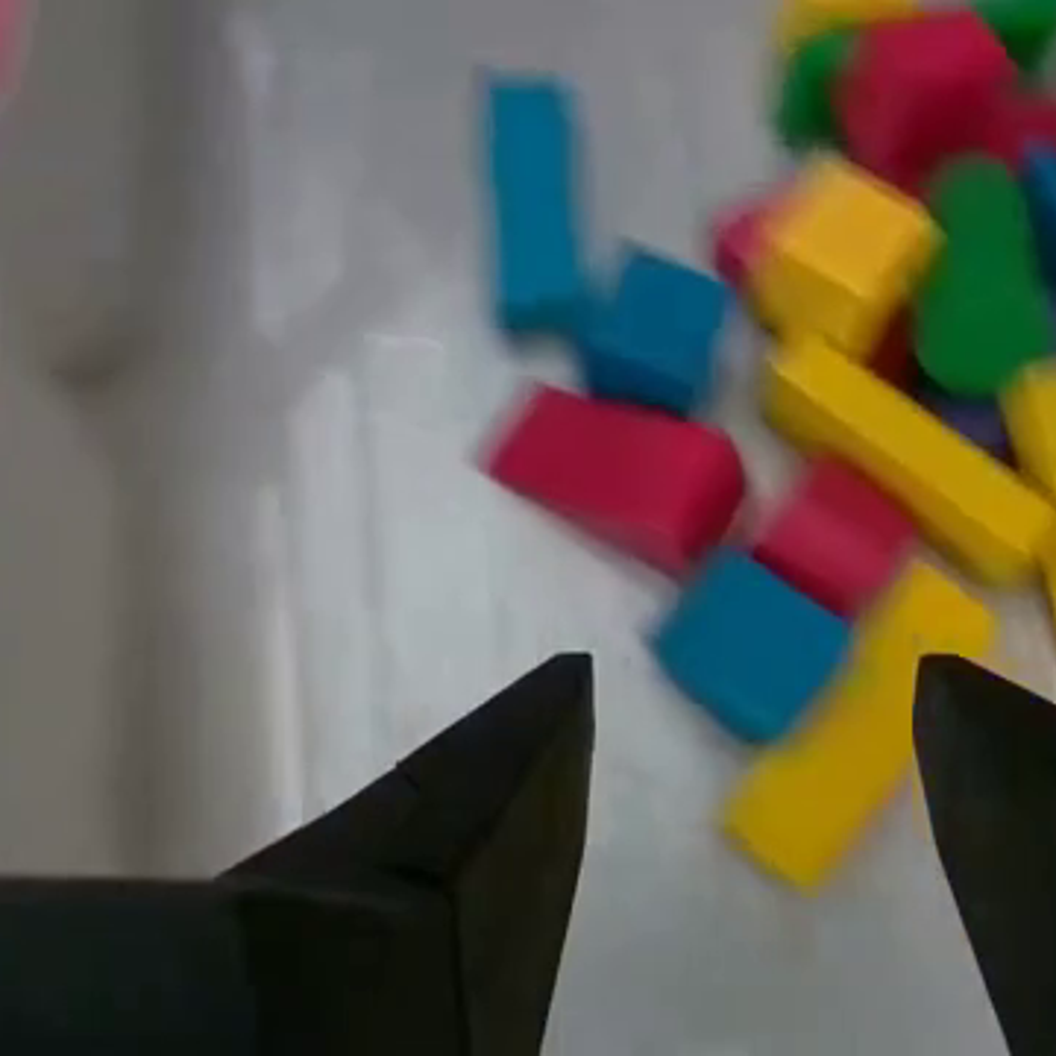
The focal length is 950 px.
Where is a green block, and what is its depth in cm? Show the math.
Position in the image: (978, 309)
Opposite edges: (922, 280), (1036, 271)
Size in pixels = √((1036 − 922)² + (280 − 271)²) = 114 px
Real size ≈ 2.7 cm
Depth = focal length × real size ÷ size in pixels = 950 × 2.7 ÷ 114 = 22.5 cm
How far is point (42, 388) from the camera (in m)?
0.18
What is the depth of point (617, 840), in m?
0.21
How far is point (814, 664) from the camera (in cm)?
20.1
